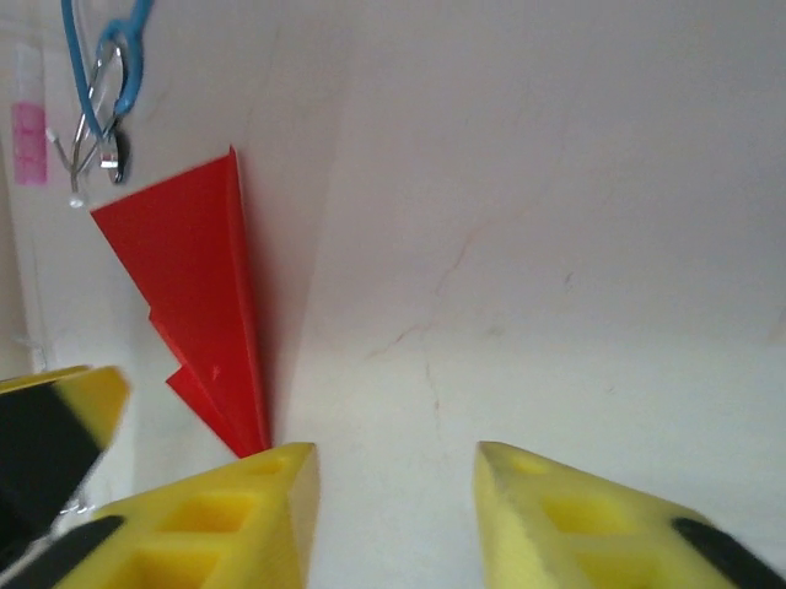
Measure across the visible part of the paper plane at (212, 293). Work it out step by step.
Physical size ~ 14.7 cm
Edge pixels: (162, 180), (267, 414)
Apparent size = sqrt((267 - 162)**2 + (414 - 180)**2) = 256 px
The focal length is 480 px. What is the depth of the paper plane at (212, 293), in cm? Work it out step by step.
Depth = focal length * physical size / apparent size = 480 * 14.7 / 256 = 27.6 cm
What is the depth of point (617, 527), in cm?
6.7
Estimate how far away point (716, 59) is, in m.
0.139
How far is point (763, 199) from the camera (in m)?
0.135
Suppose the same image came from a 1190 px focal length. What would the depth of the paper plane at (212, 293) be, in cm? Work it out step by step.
Depth = focal length * physical size / apparent size = 1190 * 14.7 / 256 = 68.3 cm
